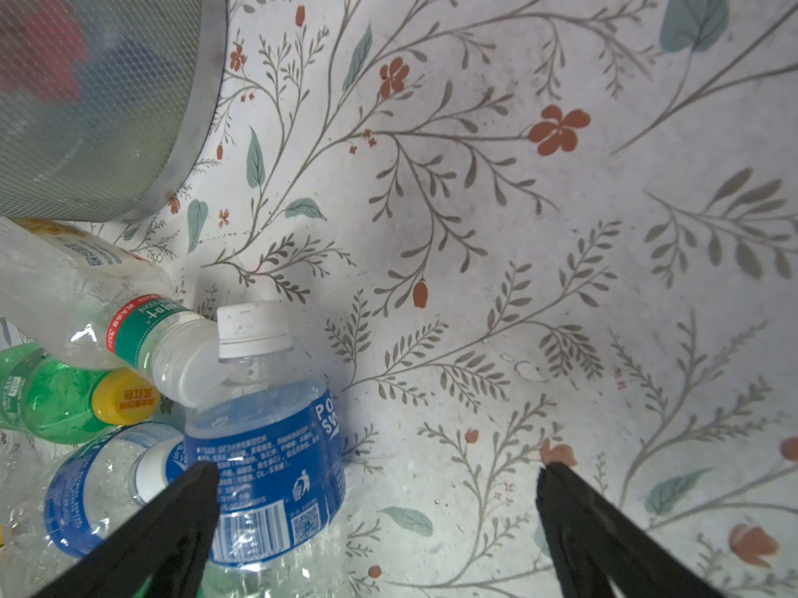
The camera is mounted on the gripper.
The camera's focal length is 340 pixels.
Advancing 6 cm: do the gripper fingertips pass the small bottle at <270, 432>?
yes
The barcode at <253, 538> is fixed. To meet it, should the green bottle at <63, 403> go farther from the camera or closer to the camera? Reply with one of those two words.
closer
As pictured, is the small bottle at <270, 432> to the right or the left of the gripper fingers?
left
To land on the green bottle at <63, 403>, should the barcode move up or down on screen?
up
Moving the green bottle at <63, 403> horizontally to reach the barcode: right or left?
right
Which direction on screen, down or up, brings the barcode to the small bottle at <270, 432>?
up
